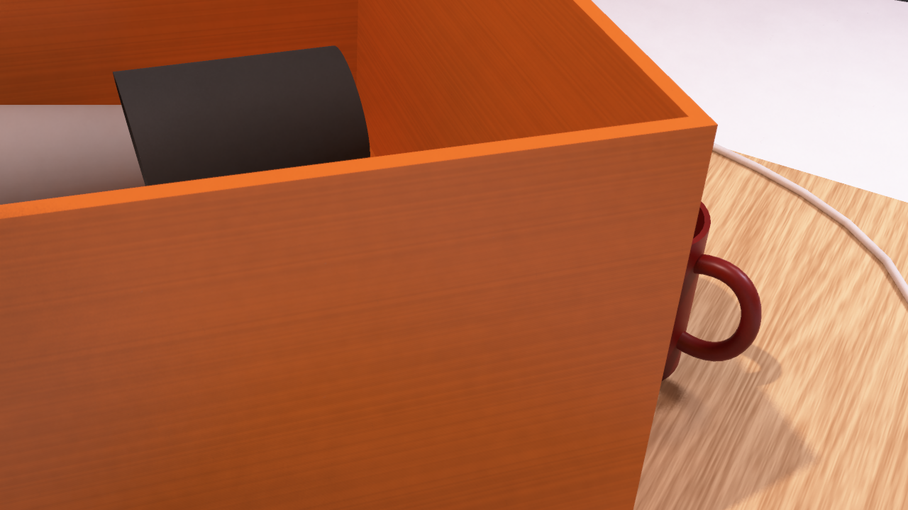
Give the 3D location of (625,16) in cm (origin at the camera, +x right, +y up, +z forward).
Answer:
(13.9, 19.4, 99.5)

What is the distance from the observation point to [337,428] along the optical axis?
42.3 cm

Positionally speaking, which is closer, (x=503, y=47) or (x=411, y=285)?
(x=411, y=285)

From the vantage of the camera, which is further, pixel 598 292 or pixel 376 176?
pixel 598 292

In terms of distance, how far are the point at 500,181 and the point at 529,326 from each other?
65 millimetres

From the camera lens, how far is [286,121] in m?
0.551

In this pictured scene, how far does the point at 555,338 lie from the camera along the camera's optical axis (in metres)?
0.435

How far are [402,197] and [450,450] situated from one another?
118 millimetres

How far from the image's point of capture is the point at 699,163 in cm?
40.9

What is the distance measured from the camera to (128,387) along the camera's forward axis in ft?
1.253

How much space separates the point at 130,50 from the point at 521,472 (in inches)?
15.91

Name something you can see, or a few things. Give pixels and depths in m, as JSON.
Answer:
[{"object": "cup", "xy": [242, 115], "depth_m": 0.544}]

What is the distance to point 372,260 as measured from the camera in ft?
1.265

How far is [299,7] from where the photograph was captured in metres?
0.760

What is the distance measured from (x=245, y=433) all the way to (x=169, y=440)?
25 millimetres

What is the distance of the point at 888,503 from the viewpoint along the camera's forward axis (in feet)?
1.875

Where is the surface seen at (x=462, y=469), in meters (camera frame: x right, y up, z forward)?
(0.003, -0.080, 0.458)
